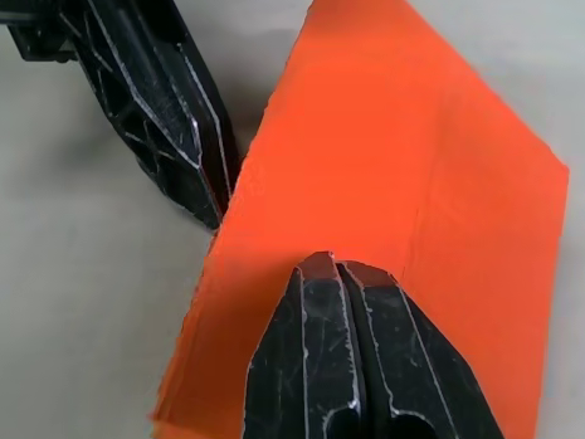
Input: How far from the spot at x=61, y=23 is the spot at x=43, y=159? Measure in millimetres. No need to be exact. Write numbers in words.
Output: Forty-one millimetres.
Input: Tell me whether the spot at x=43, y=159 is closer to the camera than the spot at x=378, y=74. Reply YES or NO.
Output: NO.
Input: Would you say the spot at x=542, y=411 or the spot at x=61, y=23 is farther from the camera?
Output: The spot at x=61, y=23.
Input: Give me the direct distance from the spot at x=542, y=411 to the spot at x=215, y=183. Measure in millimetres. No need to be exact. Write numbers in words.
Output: One hundred one millimetres.
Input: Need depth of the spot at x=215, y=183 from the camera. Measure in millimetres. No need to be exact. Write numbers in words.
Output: One hundred thirty-four millimetres.
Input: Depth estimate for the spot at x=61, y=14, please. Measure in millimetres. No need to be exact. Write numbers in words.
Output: One hundred thirty-seven millimetres.
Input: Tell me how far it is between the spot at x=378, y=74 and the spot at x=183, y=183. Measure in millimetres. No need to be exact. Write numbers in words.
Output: Sixty millimetres.
